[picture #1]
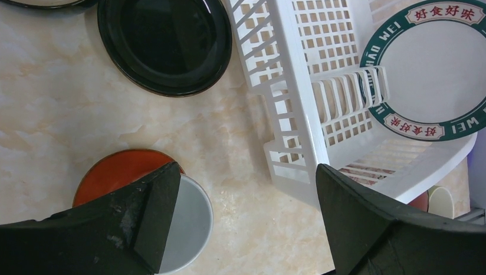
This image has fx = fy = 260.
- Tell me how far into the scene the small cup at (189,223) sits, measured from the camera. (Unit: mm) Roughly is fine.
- 221 mm
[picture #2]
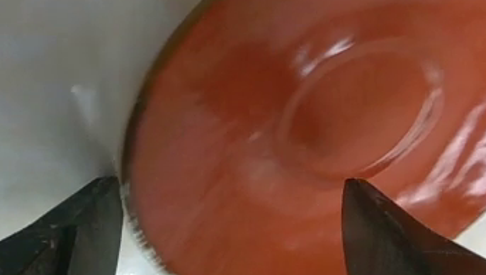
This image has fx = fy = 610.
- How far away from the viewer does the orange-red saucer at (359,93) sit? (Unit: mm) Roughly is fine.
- 142 mm
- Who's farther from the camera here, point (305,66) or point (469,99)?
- Point (469,99)
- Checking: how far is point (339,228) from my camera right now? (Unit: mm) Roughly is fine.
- 166 mm
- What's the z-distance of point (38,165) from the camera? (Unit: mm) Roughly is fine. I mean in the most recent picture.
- 138 mm
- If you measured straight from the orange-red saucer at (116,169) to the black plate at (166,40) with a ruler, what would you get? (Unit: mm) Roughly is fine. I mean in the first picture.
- 157 mm
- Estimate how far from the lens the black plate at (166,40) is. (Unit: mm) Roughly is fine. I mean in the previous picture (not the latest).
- 297 mm
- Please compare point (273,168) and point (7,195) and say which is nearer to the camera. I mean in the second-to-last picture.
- Point (7,195)
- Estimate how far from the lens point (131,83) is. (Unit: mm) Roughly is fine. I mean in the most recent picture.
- 133 mm
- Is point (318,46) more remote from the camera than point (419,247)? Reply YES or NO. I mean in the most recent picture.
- YES
